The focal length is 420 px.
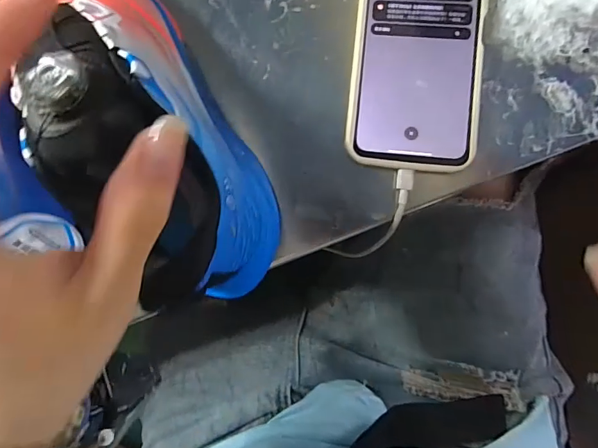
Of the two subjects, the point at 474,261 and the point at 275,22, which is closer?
the point at 275,22

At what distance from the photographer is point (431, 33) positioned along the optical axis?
0.909 feet

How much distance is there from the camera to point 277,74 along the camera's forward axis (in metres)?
0.292

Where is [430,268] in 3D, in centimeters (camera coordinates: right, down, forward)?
(11.1, 3.5, 37.9)

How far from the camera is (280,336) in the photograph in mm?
436

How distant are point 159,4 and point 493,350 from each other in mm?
369

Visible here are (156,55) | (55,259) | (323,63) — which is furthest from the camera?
(323,63)

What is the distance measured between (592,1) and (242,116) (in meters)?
0.222

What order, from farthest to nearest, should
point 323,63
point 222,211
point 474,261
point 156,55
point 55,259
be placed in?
point 474,261 → point 323,63 → point 156,55 → point 222,211 → point 55,259

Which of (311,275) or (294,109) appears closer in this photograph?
(294,109)

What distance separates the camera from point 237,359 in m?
0.428

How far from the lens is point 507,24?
28.0 cm

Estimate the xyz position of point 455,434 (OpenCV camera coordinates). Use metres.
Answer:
(0.118, 0.160, 0.361)

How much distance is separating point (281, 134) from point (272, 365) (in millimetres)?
236

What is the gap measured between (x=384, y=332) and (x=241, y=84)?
0.256 meters

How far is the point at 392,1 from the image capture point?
275 millimetres

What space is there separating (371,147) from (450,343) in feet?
0.621

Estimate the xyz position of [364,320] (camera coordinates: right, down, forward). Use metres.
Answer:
(0.060, 0.089, 0.421)

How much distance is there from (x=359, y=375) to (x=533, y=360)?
0.145m

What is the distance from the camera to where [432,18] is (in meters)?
0.275

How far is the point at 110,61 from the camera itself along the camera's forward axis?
18.8 centimetres

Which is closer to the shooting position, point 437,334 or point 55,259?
point 55,259

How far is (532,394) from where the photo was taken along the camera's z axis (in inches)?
15.17
